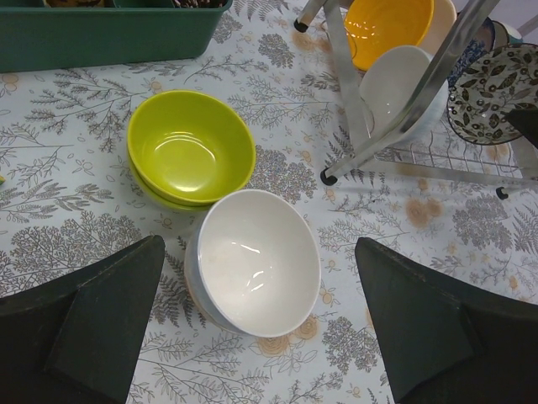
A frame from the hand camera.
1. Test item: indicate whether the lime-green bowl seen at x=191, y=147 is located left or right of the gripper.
Left
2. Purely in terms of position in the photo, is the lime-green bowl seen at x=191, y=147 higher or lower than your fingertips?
Higher
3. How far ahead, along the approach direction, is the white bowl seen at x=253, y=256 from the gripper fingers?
8.0 cm
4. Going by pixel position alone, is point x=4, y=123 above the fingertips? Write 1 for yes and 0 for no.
1
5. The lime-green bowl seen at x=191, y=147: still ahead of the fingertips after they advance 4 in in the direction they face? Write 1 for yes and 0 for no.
1
